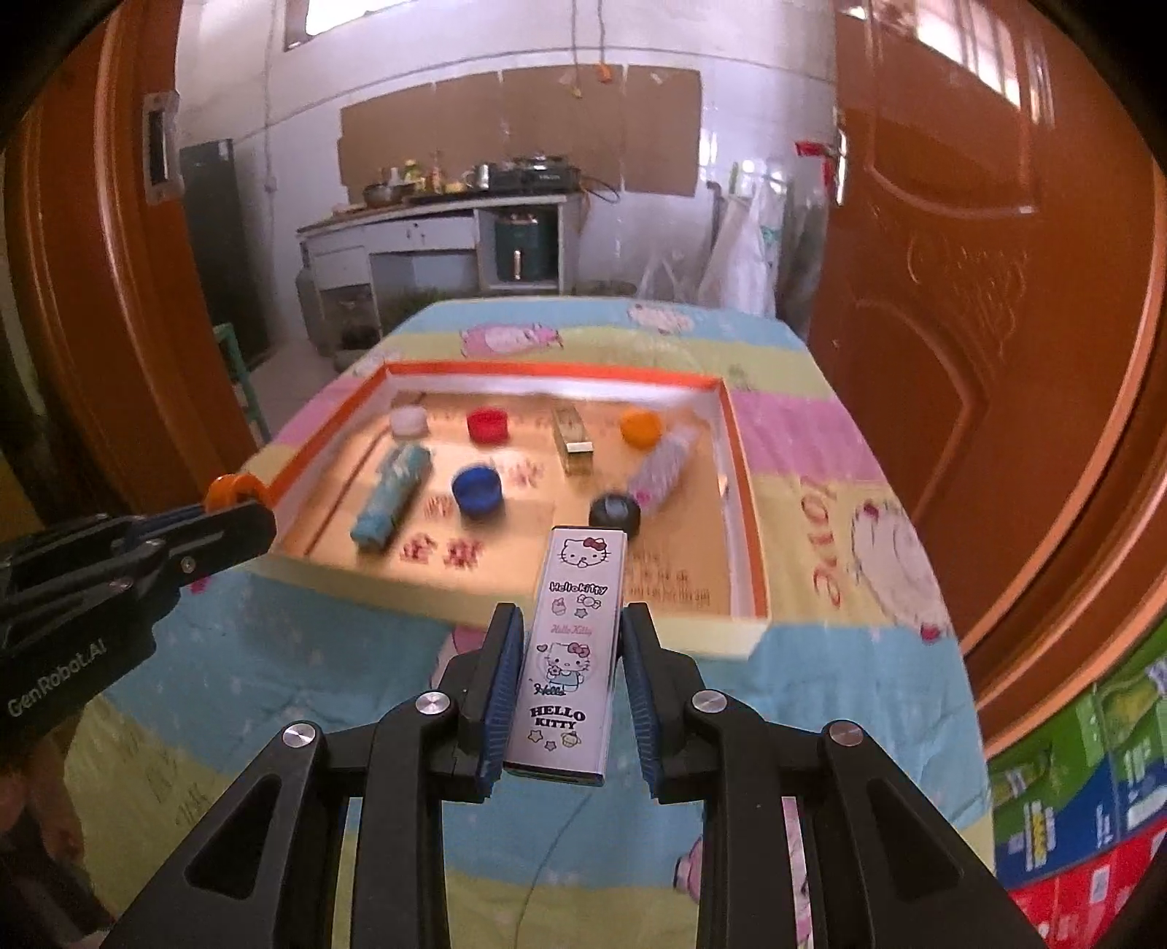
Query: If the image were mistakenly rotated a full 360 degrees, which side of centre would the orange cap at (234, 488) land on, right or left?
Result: Left.
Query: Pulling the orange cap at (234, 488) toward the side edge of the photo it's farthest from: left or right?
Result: Right.
